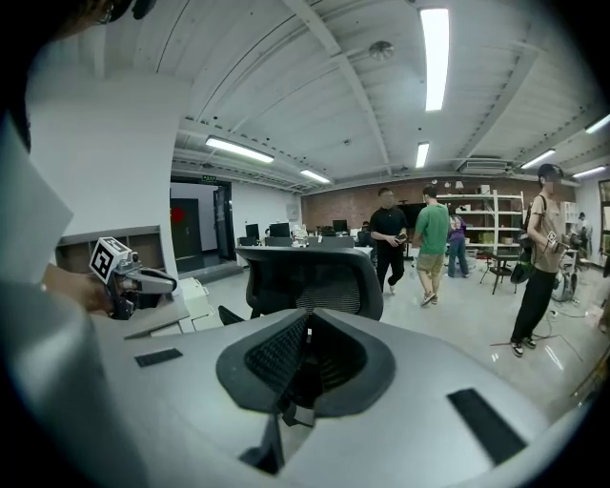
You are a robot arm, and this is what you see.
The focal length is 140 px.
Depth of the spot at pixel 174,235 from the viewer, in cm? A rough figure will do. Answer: 335 cm
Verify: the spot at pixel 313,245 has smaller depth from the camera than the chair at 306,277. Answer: no
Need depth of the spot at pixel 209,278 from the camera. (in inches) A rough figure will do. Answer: 128 in
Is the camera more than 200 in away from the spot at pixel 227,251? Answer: no
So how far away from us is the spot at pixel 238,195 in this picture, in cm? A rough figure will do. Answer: 425 cm
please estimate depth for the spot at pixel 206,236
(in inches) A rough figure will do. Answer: 166 in
